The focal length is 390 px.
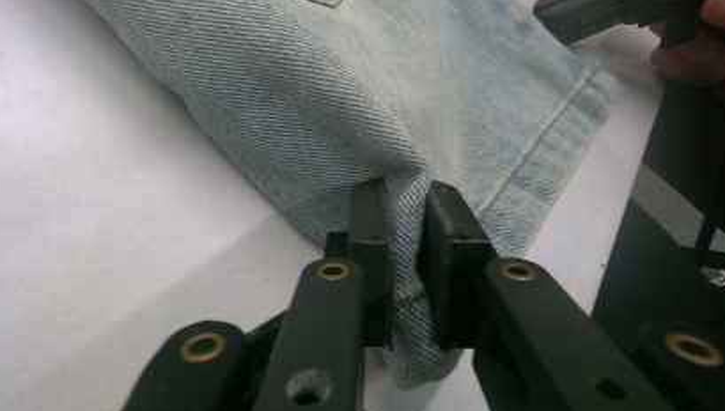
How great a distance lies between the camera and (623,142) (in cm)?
21.0

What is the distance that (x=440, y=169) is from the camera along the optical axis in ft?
0.43

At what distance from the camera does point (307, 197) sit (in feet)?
0.33

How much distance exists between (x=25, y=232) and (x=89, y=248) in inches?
0.55

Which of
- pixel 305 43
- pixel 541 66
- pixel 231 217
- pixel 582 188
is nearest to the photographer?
pixel 305 43

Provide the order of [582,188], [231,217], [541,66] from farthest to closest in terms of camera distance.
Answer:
[541,66] → [582,188] → [231,217]

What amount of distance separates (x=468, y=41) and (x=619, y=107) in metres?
0.11

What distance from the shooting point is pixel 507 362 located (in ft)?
0.21

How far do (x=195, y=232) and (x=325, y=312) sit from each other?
6.1cm

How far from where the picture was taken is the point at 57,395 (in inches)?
3.09

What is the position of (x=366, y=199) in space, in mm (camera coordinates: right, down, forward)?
(1, -1, 90)

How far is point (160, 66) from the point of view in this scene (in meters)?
0.10

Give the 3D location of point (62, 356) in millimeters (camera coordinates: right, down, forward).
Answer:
(-65, 33, 82)

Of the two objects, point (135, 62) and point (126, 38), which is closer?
point (126, 38)

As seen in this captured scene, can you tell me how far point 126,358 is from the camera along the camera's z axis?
86 millimetres

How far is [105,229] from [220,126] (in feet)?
0.13

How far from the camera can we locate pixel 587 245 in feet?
0.52

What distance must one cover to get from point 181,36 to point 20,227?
6.0 cm

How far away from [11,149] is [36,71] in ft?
0.10

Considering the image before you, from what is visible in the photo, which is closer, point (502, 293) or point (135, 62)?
point (502, 293)

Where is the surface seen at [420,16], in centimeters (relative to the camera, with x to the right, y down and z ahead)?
(2.8, -9.1, 18.5)

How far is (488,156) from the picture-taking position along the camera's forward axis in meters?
0.15

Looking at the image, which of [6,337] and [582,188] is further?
[582,188]
